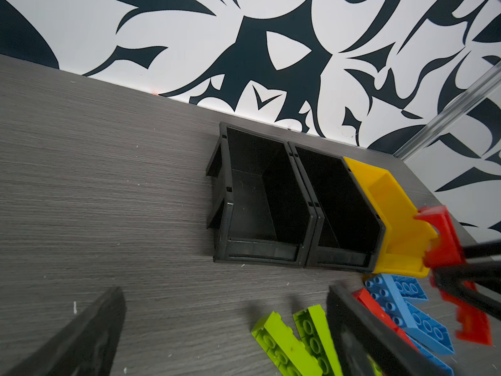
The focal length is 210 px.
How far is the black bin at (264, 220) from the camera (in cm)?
31.3
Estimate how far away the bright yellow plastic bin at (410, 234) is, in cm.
35.6
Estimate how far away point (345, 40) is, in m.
0.48
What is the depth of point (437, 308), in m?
0.35
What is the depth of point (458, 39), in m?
0.51
